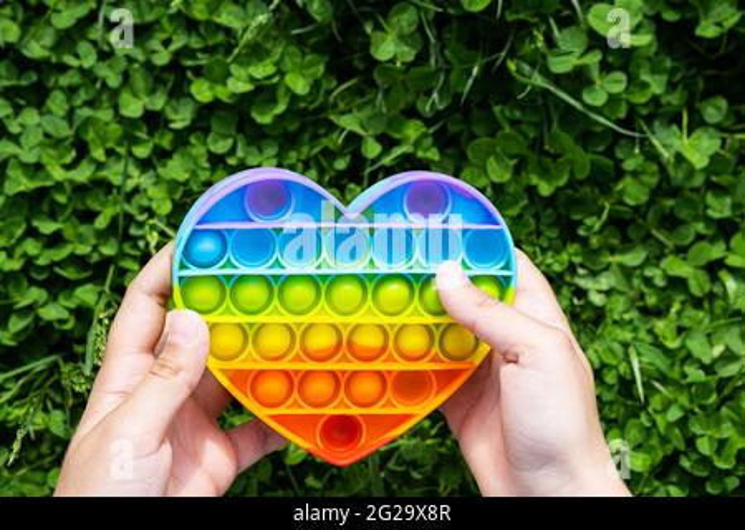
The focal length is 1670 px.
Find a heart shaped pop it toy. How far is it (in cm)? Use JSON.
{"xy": [336, 298], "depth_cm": 65.8}
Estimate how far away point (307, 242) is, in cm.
65.4
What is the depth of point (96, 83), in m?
0.79
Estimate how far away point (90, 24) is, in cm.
79.5
